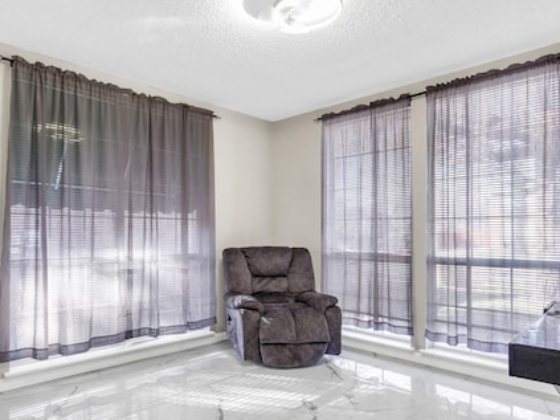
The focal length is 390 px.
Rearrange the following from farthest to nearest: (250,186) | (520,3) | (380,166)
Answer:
(250,186), (380,166), (520,3)

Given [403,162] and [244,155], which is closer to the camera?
[403,162]

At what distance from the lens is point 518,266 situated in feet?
10.1

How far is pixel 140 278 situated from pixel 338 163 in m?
2.25

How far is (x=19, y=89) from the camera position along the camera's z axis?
2607mm

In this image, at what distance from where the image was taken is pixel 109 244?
301 centimetres

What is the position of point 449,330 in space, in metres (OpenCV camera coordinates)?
(1.34, 0.98, 3.29)

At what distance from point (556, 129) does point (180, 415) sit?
3.18m

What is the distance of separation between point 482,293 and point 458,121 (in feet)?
4.50

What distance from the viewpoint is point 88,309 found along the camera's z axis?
283 cm

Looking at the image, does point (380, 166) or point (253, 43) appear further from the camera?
point (380, 166)

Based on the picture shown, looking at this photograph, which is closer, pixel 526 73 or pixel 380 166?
pixel 526 73

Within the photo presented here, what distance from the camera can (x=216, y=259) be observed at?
3.99 metres

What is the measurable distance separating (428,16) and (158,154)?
227cm

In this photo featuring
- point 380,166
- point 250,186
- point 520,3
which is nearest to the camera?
point 520,3

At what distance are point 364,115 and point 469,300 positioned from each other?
189cm

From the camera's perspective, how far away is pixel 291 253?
13.5 feet

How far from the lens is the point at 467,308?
10.6ft

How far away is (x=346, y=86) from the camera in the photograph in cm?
371

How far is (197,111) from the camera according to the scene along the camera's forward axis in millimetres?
3834

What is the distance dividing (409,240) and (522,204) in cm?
85

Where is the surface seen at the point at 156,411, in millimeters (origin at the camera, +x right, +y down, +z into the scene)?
(-786, 1283, 2326)

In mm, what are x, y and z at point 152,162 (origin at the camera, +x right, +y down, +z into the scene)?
(-1148, -424, 3392)
